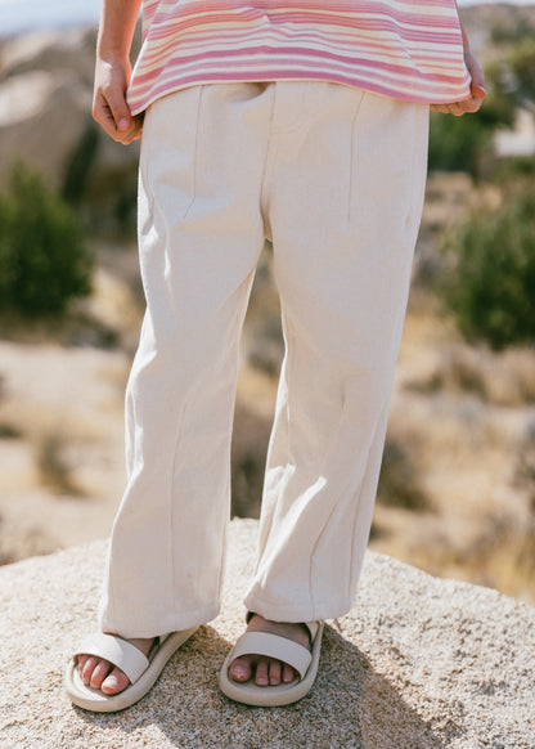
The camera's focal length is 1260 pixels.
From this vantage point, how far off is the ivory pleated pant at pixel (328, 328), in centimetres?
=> 132.1 cm.
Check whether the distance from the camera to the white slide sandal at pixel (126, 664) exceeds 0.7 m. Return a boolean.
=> True
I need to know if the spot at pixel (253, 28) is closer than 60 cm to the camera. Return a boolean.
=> False
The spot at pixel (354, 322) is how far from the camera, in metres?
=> 1.317 m.
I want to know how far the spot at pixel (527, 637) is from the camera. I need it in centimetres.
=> 161.6 cm.
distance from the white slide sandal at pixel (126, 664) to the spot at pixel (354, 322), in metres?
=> 0.442 m.
